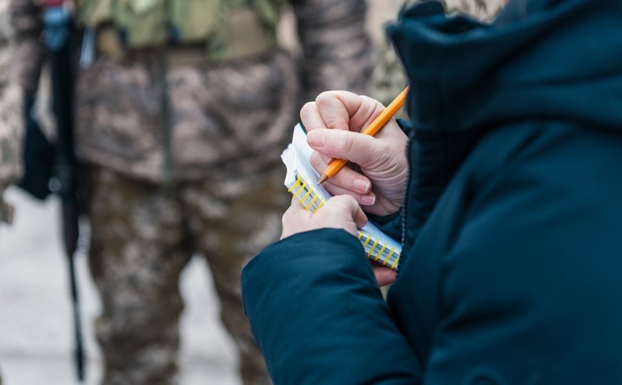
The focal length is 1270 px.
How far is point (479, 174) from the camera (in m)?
0.77
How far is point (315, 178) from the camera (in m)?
0.96
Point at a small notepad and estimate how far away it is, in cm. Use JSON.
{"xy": [319, 196], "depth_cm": 92.9}
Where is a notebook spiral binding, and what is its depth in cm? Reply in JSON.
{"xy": [365, 238], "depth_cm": 94.2}
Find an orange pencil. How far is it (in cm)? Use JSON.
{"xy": [367, 131], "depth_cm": 96.6}
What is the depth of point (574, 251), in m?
0.74
